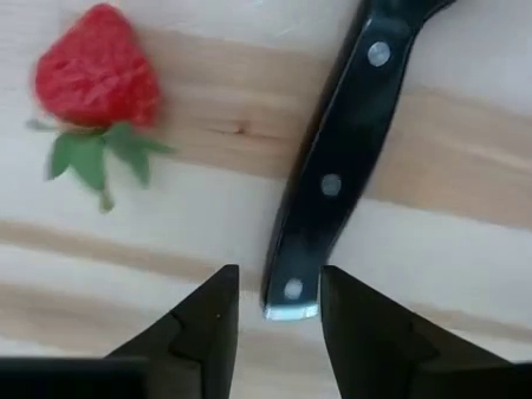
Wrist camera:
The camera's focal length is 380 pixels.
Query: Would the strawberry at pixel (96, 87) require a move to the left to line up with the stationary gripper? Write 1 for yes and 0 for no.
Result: 0
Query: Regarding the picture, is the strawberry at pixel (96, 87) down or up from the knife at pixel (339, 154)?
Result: Up
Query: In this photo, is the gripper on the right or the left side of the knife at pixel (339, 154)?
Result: Left
